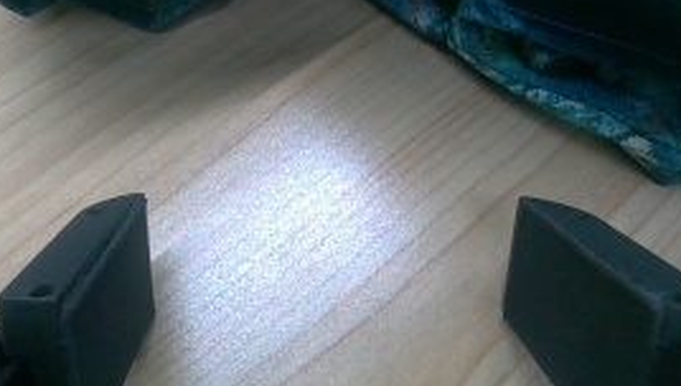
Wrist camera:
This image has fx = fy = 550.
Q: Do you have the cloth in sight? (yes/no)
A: Yes
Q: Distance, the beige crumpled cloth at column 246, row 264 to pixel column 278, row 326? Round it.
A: No beige crumpled cloth in this image
